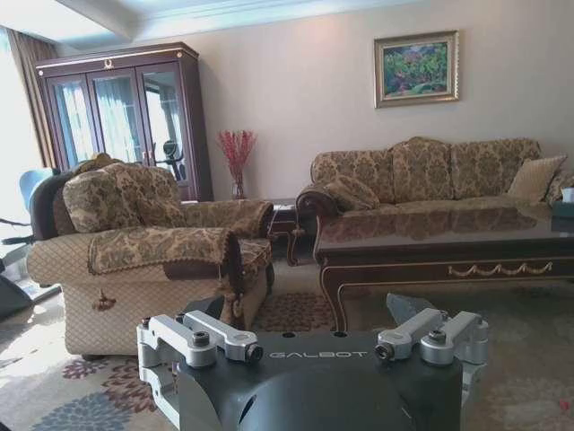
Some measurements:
Give me the range from the camera to point (x=501, y=51). A rough figure will do. Say it as you would aloud.
Answer: three hundred twenty centimetres
What is the depth value of point (x=160, y=83)? A rough figure will do. Say it as you would aloud.
Answer: three hundred twenty-seven centimetres
Depth estimate for point (x=486, y=35), please. A rough figure will do. Say it as you would aloud.
Answer: three hundred twenty centimetres
What is the distance between the camera and point (x=296, y=276)? A rough figure will do. Say it as you would aloud.
Answer: two hundred seventy-nine centimetres
Which is nearer to the camera, would you say: point (x=102, y=299) or point (x=4, y=321)?
Answer: point (x=102, y=299)
Estimate the true distance between point (x=312, y=161) and point (x=102, y=299). A rough figure will do. Say it as you would aloud.
Answer: two hundred fifty-three centimetres
